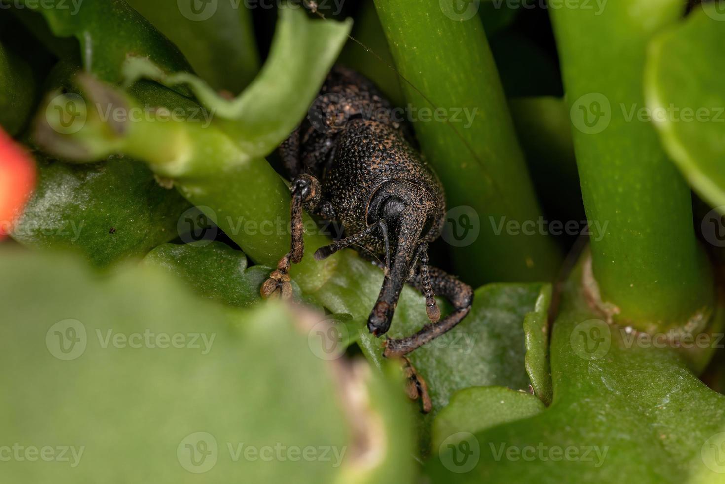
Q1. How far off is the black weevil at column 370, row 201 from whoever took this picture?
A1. 4.4 cm

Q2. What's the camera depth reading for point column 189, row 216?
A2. 3.7 cm

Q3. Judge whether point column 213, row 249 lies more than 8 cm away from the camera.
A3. No

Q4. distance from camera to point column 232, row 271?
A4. 3.6 cm

